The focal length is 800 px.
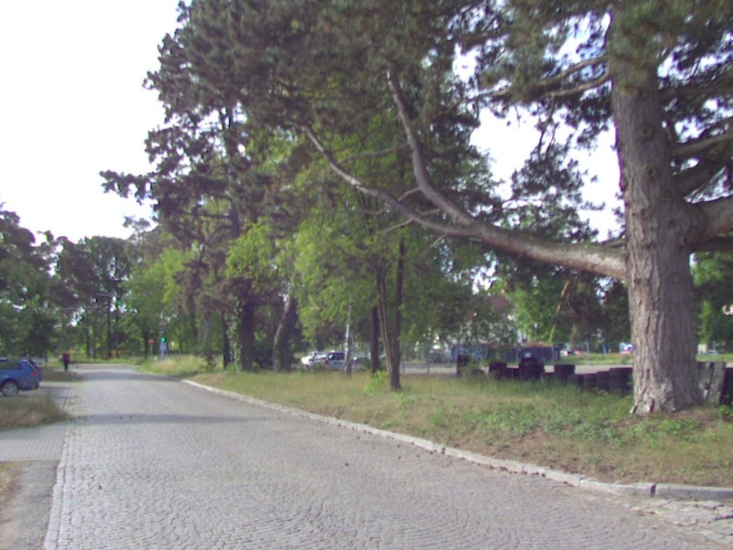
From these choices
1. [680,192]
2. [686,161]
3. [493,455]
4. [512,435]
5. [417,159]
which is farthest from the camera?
[417,159]

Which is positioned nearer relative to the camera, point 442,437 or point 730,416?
point 730,416

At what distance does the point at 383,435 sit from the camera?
13980mm

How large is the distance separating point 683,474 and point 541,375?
14.6 metres

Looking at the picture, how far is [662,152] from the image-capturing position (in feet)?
40.9

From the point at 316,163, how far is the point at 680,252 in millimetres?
9493

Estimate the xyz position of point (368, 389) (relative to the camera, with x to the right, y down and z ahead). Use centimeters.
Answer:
(5, 324, 2314)

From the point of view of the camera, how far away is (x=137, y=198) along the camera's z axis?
3689cm

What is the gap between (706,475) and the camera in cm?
825

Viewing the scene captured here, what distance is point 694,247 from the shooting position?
503 inches

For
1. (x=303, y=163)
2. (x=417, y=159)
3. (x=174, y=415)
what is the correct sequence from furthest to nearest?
(x=303, y=163) → (x=174, y=415) → (x=417, y=159)

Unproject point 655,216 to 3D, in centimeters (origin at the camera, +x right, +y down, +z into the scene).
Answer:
(432, -84, 1235)

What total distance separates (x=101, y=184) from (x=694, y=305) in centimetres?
3002

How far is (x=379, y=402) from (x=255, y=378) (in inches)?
602

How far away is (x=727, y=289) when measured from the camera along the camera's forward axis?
18.6m

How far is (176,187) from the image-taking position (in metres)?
36.8

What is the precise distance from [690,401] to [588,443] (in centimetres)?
247

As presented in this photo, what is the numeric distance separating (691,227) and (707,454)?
4.35m

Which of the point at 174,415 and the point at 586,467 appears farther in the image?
the point at 174,415

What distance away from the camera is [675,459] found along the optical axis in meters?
8.94

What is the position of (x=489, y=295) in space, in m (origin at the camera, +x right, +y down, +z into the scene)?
(4.08, 0.68, 26.95)

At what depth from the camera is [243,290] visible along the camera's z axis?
40.0 meters
